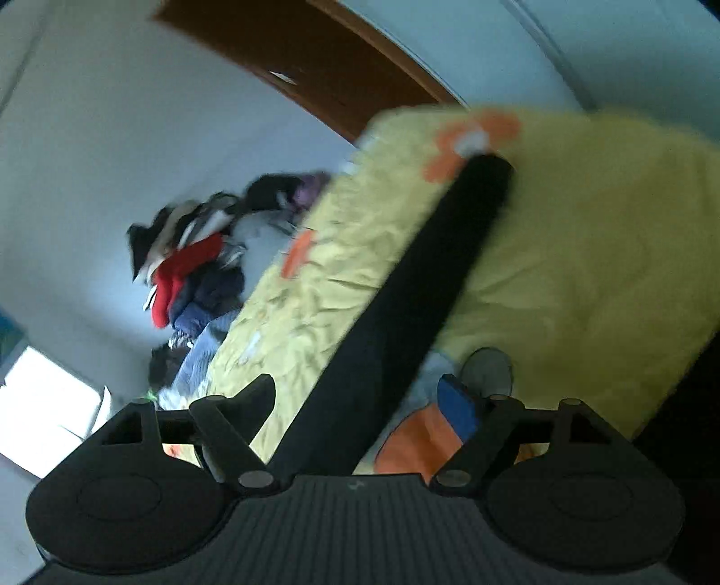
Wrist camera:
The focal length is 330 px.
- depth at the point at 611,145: 144 mm
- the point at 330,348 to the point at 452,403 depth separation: 192 mm
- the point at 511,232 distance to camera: 185 mm
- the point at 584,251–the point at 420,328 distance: 101 mm
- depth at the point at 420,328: 189 mm
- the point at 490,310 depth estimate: 174 mm
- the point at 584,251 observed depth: 141 mm
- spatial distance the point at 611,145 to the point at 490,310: 133 mm
